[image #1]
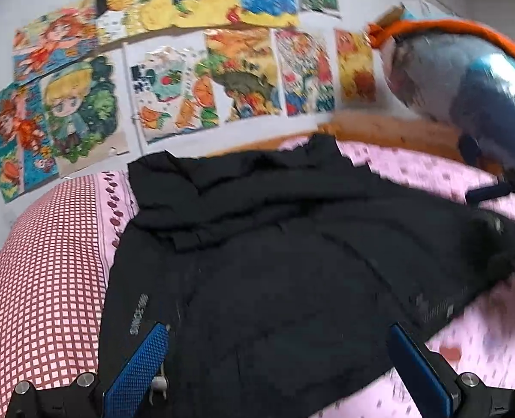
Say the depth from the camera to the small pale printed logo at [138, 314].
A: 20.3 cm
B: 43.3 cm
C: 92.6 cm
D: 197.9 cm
A: 20.3 cm
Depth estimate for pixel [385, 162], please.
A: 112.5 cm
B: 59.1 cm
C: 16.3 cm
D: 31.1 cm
B: 59.1 cm
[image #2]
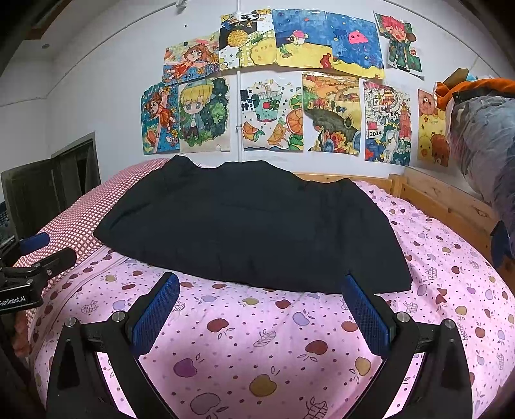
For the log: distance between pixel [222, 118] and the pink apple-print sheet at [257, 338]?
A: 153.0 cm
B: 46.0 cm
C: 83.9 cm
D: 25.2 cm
C: 83.9 cm
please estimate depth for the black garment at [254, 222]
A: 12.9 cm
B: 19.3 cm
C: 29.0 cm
C: 29.0 cm
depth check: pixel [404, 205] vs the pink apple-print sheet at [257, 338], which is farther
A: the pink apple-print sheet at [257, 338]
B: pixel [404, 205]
B: pixel [404, 205]
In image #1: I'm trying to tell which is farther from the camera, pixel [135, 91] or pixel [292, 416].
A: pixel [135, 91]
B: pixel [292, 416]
A: pixel [135, 91]
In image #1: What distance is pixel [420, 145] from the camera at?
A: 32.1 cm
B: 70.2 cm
B: 70.2 cm
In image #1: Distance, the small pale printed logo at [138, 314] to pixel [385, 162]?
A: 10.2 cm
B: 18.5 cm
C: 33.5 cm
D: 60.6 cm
D: 60.6 cm
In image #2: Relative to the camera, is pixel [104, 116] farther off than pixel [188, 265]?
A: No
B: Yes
B: Yes
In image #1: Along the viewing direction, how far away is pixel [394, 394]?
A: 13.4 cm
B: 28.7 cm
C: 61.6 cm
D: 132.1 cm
A: 13.4 cm
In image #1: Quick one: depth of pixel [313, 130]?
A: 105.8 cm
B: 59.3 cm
A: 105.8 cm
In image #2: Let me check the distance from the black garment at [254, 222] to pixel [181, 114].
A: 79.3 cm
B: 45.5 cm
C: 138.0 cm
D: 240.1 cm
A: 79.3 cm
